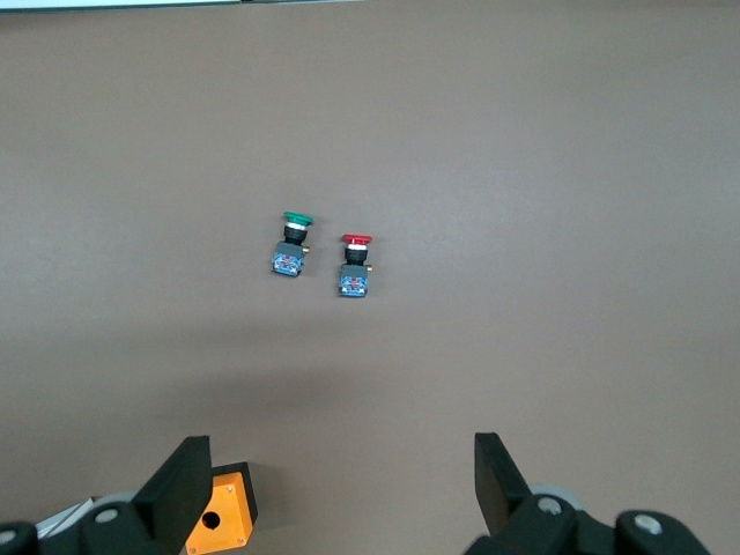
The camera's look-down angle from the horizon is 87°.
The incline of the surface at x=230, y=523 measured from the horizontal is 2°.
